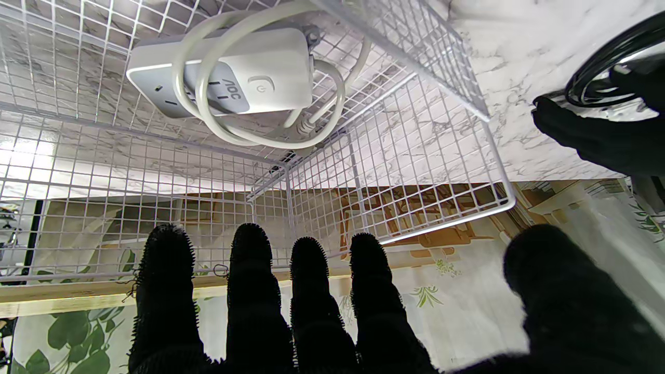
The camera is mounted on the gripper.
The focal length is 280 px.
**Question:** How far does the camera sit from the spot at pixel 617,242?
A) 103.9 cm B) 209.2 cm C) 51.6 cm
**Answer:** A

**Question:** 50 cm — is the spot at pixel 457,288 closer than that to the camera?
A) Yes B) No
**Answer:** B

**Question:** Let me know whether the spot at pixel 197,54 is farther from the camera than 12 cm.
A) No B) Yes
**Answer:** B

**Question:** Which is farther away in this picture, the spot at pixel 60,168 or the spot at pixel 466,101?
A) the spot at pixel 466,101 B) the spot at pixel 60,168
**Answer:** B

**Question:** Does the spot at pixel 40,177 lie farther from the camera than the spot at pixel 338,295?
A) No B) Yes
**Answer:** A

